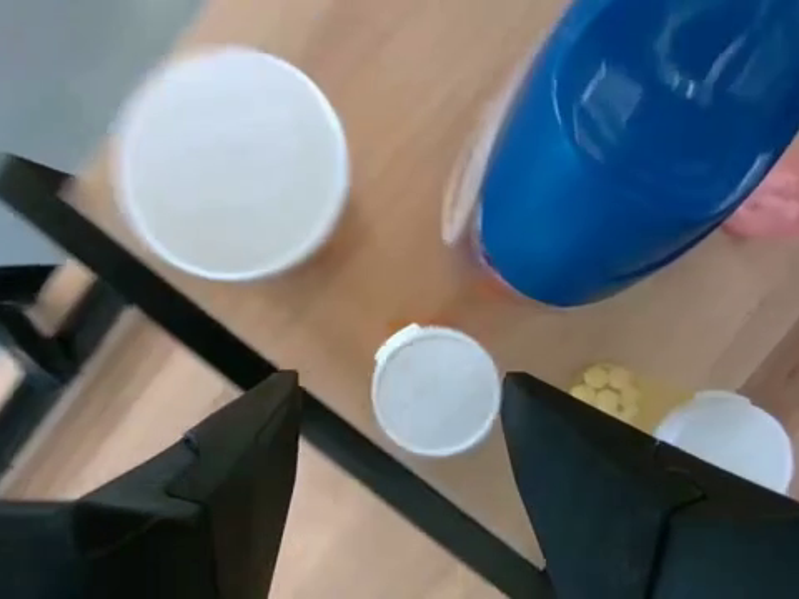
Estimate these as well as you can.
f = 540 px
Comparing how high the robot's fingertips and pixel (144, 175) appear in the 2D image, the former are lower.
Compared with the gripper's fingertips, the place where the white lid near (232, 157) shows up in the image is higher.
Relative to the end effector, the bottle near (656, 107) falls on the right.
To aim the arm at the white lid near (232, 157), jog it 35 millimetres to the left and 46 millimetres up.
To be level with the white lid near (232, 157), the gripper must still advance 11 millimetres.
